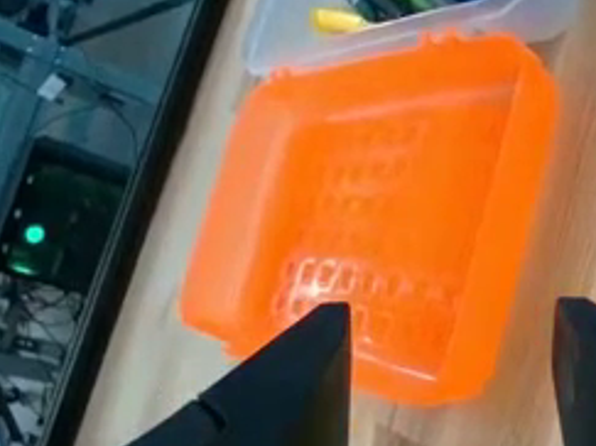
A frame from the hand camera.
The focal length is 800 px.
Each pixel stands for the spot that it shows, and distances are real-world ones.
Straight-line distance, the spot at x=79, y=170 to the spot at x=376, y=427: 278.4 cm.
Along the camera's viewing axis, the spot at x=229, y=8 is 61.0 cm out.
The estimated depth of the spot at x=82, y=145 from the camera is 315.2 cm.
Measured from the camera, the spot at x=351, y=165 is 38.2 cm away.
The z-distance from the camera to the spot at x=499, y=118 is 30.2 cm.
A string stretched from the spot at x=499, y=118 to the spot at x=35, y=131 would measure 296.0 cm.
